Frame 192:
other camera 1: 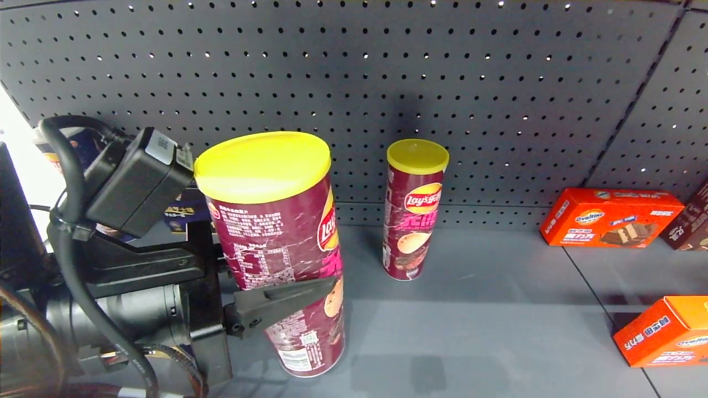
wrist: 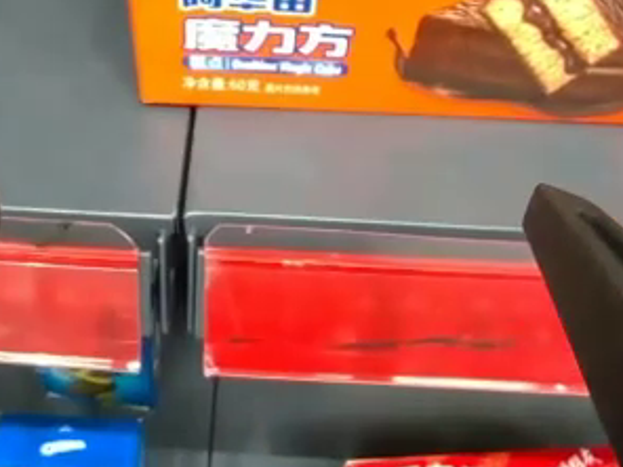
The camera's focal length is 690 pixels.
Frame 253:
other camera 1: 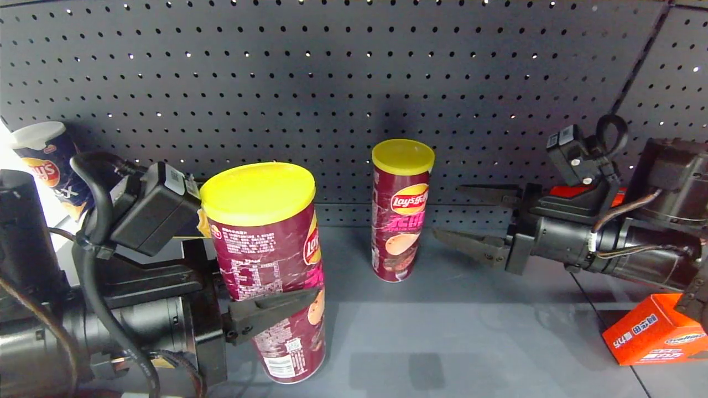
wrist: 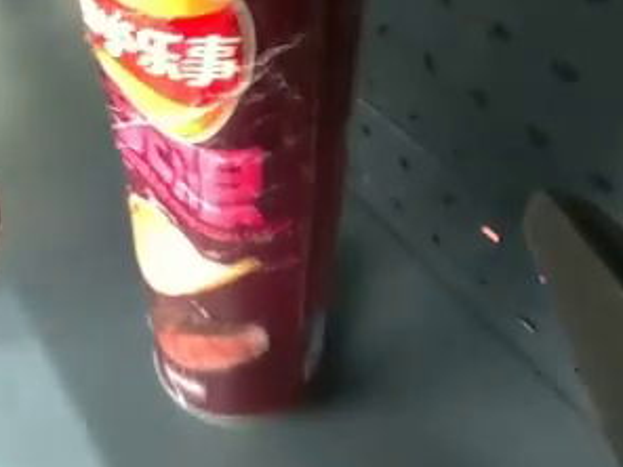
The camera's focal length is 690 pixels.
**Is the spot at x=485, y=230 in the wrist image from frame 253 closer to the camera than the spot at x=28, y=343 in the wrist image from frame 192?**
No.

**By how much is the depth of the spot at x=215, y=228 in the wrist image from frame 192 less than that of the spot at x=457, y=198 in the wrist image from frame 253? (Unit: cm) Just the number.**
9.0

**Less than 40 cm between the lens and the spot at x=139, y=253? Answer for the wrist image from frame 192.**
Yes.

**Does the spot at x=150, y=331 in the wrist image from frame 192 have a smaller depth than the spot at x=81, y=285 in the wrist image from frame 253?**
Yes.

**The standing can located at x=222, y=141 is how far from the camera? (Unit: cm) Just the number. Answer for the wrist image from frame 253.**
15.5

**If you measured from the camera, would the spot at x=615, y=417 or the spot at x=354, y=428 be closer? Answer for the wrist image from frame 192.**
spot at x=615, y=417

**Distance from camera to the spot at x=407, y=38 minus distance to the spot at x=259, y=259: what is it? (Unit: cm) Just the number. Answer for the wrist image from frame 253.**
7.1

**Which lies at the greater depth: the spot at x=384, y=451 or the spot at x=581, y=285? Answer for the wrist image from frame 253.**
spot at x=384, y=451

